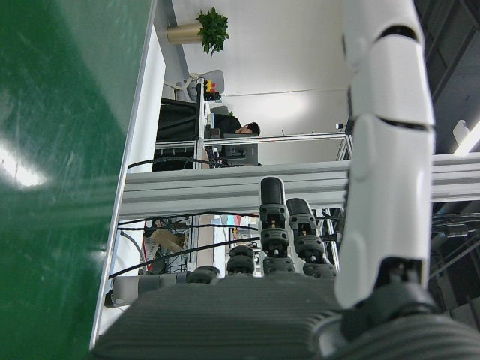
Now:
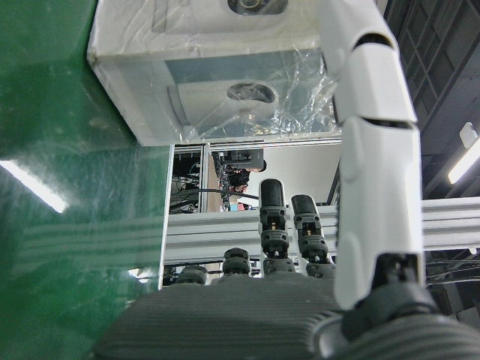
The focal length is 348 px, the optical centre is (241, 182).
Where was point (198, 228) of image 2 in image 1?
[167, 184]
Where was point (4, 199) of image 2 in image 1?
out of view
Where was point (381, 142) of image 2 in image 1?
moved
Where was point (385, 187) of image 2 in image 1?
moved
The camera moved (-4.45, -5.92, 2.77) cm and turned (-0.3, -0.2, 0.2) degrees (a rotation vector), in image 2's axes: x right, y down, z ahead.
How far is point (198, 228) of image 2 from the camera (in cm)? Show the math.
Match in image 1: (167, 184)
Lens distortion: small
With the camera's turn undone = (167, 184) rotated by (0.3, 0.2, -0.2) degrees = (168, 182)
Shift in y = 182 - 228 = -46 px
Pixels from centre = 182 - 182 = 0 px
Depth = (focal length × move down - pixels from centre × move ahead) / shift = (348 × (-5.92) - 0 × 2.77) / (-46) = (-2060.16 - 0) / (-46) = -2060.16 / (-46) = 44.8 cm
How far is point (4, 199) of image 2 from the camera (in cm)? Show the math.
Match in image 1: out of view, so can't triangulate
Estimated depth ≈ 11.2 cm
